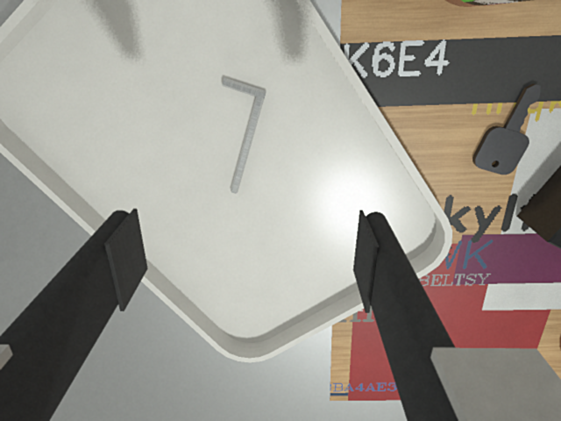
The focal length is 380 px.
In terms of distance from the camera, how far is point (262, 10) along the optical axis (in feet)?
0.59

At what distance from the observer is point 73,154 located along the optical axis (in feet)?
0.70

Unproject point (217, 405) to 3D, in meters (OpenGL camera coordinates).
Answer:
(-0.050, -0.157, -0.305)

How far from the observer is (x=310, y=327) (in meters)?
0.25

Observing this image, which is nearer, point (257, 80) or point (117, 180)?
point (257, 80)

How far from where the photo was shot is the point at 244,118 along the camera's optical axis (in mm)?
202

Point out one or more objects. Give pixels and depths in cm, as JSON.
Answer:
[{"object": "tray", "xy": [178, 147], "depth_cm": 20.9}, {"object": "hex key", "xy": [251, 125], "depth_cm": 19.9}]

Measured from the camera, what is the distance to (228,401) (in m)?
0.30

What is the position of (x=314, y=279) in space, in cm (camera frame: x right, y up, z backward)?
(2.2, -4.5, -24.6)

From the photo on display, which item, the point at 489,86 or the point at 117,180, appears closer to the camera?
the point at 489,86

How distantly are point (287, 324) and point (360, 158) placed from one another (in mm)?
127

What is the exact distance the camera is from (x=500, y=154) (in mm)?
206

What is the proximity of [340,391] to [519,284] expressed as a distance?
0.15 meters

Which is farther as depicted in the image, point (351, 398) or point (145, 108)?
point (351, 398)

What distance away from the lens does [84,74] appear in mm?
194

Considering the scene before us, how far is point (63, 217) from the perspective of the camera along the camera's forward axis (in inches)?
9.19

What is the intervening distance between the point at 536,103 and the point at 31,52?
259 mm
